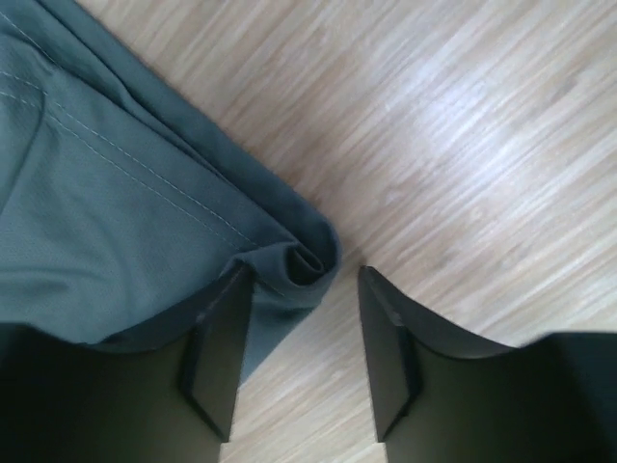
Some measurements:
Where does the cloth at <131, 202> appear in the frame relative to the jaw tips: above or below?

above

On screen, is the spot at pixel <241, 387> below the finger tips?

yes

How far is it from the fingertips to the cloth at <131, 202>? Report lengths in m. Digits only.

0.073

